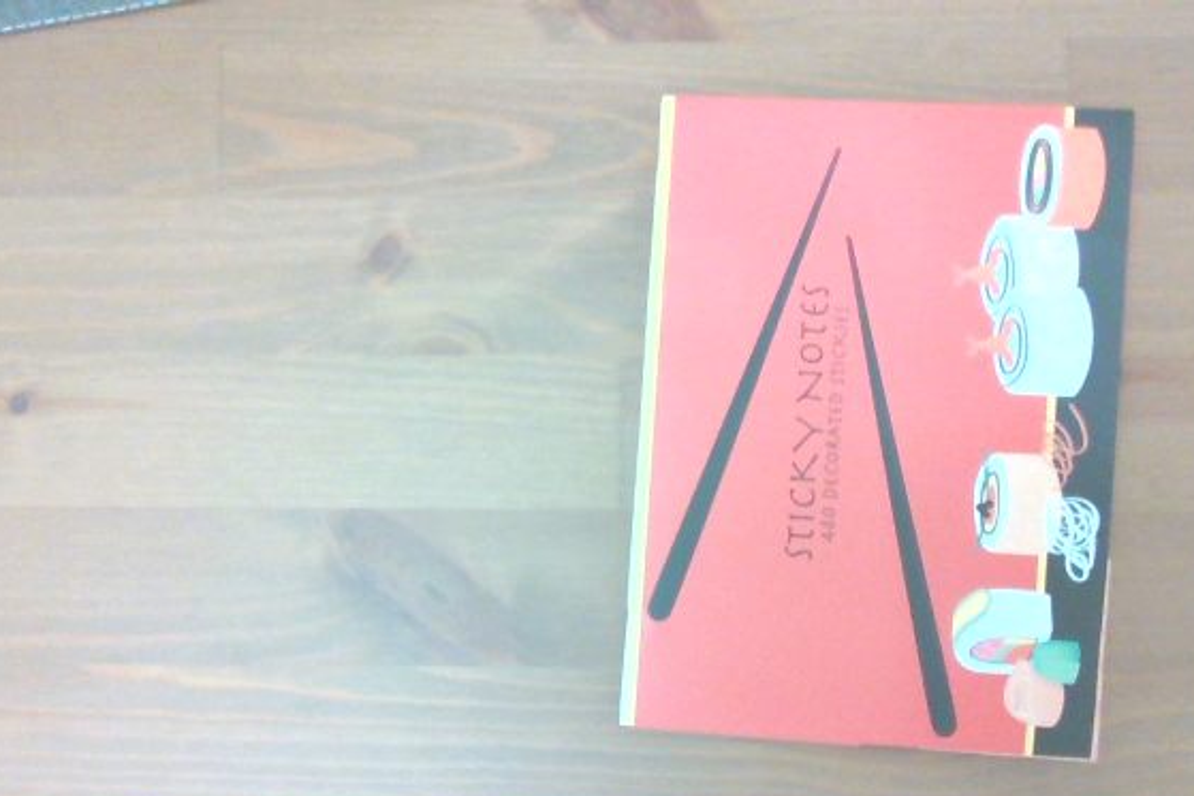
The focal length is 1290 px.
Measure the width of the pink booklet seen at 868,427 from the image. I need it in millimetres. Leave out the unit.
Answer: 129
